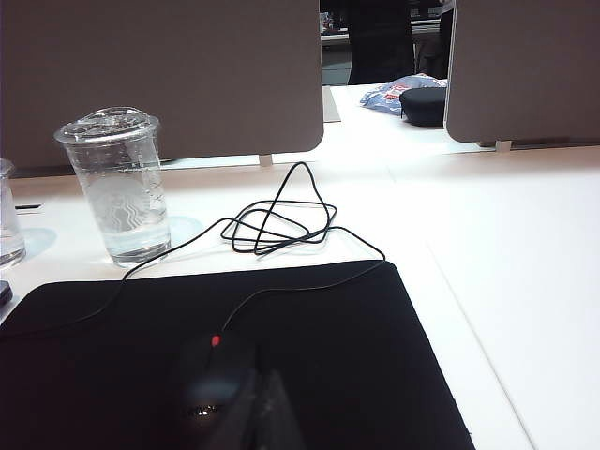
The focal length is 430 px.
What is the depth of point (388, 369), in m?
0.303
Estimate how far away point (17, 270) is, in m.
0.467
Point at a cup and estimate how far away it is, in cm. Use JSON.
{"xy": [111, 145], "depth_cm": 39.5}
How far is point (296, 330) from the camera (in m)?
0.346
